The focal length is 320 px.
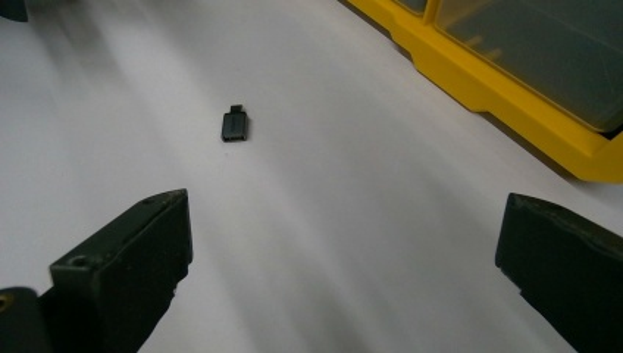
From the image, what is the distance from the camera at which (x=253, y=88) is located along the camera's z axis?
22.1 cm

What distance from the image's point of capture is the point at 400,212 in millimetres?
169

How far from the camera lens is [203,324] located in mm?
143

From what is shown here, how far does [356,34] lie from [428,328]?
0.208 m

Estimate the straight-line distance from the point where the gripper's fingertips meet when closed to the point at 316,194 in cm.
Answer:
6.4

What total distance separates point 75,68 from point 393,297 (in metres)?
0.271

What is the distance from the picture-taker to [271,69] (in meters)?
0.230

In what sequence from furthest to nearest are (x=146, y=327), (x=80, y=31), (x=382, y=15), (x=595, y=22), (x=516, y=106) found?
(x=80, y=31), (x=382, y=15), (x=516, y=106), (x=595, y=22), (x=146, y=327)

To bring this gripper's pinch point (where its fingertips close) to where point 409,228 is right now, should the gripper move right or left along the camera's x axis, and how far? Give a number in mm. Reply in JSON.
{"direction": "right", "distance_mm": 42}

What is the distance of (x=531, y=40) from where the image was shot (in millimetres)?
162

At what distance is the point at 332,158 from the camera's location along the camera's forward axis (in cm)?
18.9

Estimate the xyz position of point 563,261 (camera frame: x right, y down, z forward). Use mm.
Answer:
(56, 19, 71)

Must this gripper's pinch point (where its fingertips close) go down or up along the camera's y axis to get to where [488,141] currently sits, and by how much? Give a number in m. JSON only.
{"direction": "up", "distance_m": 0.027}

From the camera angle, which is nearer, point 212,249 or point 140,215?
point 140,215

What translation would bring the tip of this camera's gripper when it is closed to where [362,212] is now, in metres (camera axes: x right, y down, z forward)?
(0.018, 0.013, 0.058)

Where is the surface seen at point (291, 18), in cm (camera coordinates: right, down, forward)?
(-1.6, -13.0, 26.2)

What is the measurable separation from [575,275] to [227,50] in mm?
243

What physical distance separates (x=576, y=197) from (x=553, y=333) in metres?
0.075

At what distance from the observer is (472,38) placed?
0.618ft

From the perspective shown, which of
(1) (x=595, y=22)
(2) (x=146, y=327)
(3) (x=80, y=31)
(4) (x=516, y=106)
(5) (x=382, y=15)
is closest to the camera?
(2) (x=146, y=327)

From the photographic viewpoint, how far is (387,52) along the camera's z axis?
23.6cm

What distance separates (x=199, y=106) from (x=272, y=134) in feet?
0.187

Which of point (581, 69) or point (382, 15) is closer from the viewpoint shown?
point (581, 69)

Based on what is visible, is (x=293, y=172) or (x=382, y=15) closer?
(x=293, y=172)

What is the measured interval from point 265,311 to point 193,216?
2.50 inches

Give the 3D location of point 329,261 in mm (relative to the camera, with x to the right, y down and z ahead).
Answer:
(9, 42, 157)

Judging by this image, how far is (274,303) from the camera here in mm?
147
